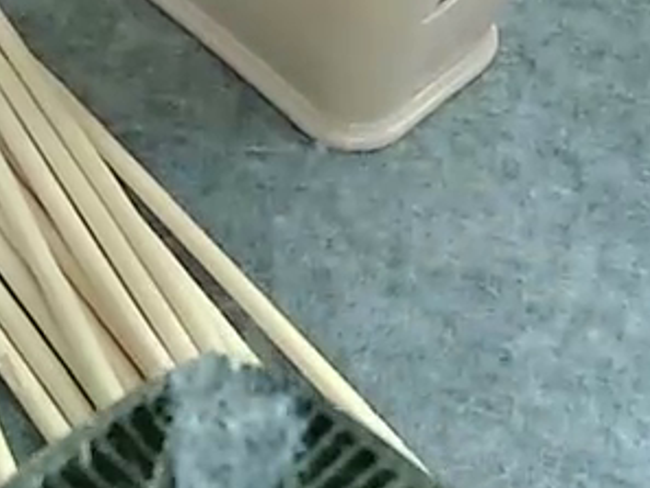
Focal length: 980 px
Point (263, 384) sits 4.6 in from the camera.
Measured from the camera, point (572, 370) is 9.1 in away.
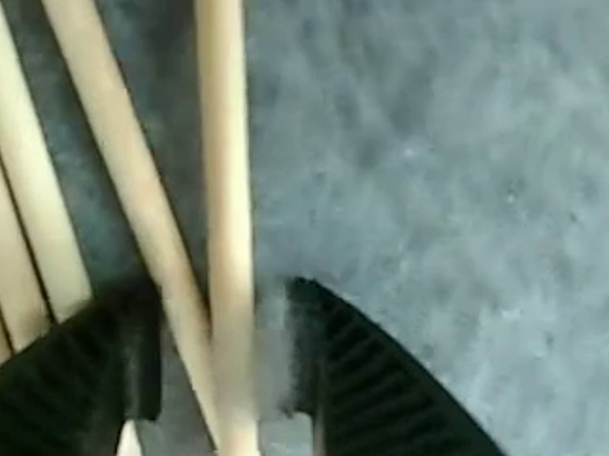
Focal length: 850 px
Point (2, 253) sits 4.3 in from the camera.
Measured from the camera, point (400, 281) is 4.9 in away.
